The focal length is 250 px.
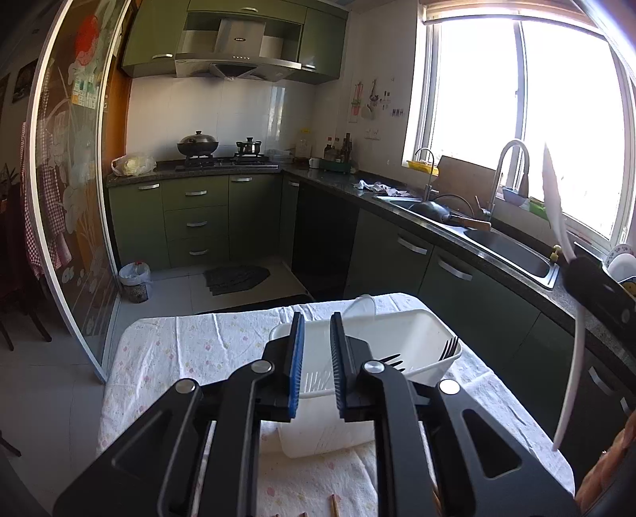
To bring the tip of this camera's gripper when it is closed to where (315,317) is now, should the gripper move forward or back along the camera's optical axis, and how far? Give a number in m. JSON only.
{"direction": "forward", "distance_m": 0.293}

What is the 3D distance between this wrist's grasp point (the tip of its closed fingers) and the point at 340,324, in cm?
2.6

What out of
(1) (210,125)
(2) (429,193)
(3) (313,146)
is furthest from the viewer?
(3) (313,146)

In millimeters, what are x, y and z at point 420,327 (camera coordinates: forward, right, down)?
(205, 96, 62)

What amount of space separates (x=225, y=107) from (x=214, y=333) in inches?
81.04

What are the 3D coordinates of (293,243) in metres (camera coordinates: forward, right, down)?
(1.701, -0.157, -0.121)

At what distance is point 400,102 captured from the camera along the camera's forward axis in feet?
4.347

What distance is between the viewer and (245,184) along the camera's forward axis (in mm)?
1607

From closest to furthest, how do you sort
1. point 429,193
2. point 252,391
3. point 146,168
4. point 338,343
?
point 252,391, point 338,343, point 429,193, point 146,168

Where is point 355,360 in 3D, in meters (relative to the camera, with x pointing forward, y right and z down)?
(0.083, 0.015, 0.036)

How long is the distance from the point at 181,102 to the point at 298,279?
179.1 cm

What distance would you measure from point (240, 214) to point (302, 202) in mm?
502

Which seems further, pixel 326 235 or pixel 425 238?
pixel 326 235

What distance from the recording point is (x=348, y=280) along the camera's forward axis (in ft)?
3.873

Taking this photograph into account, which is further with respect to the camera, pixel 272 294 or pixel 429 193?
pixel 272 294

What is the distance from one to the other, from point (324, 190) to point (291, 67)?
1.100m

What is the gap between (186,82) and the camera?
4.643ft

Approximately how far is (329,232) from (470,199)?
750mm

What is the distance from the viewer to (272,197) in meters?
1.751

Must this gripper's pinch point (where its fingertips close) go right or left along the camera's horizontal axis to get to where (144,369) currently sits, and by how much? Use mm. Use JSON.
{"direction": "left", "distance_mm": 243}

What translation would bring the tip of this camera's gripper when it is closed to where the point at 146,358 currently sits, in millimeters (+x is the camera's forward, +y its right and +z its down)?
(145, -250, 110)

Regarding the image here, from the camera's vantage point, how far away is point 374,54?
1354 mm

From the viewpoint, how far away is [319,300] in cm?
148.5

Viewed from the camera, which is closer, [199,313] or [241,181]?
[199,313]

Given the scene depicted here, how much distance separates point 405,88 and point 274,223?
4.600 feet

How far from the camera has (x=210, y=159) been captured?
5.344 feet

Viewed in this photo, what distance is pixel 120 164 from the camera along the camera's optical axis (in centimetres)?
113.7
